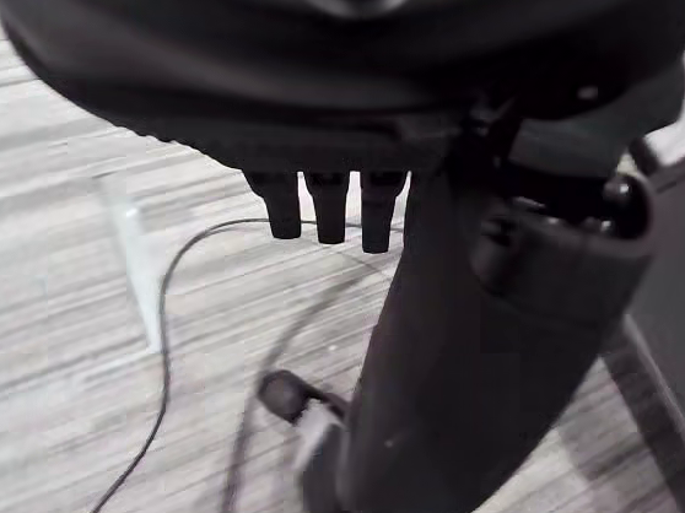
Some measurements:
> Tell me the depth offset from the spot at pixel x=441, y=476 to the spot at pixel x=205, y=176. (Unit: meters)
0.614 metres
> is the camera less than 0.3 metres away from the spot at pixel x=74, y=447
no
> What's the range from the camera to the spot at pixel x=409, y=154 (meters)?
0.065 metres
> How far back from the lens is the spot at pixel x=33, y=139 (meters)?
0.681 metres
> In terms of distance to the camera, which is greater: the spot at pixel x=60, y=199 or the spot at pixel x=349, y=158?
the spot at pixel x=60, y=199
